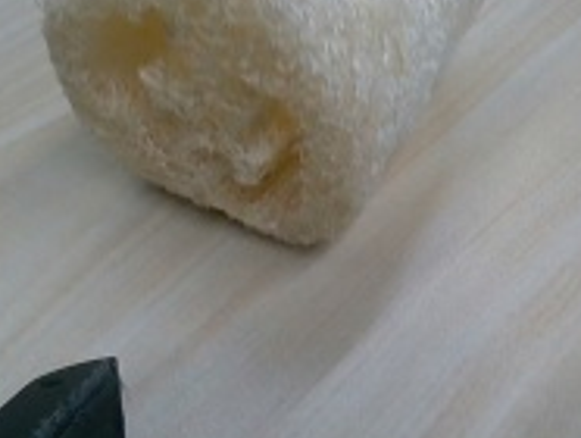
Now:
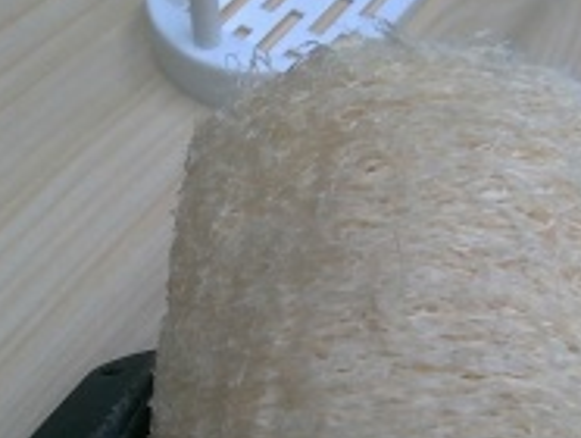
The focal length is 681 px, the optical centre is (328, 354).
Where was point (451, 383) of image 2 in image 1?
out of view
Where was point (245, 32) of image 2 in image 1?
out of view
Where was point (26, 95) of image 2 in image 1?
out of view
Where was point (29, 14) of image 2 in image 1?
out of view
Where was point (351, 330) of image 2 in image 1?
out of view
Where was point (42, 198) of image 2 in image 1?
out of view
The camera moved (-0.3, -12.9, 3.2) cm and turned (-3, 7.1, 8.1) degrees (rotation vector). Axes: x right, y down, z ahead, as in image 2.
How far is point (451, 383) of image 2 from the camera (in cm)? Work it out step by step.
Same point in image 1: out of view, so can't triangulate
Estimated depth ≈ 5.8 cm
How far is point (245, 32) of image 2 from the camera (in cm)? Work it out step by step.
Same point in image 1: out of view, so can't triangulate
Estimated depth ≈ 21.1 cm
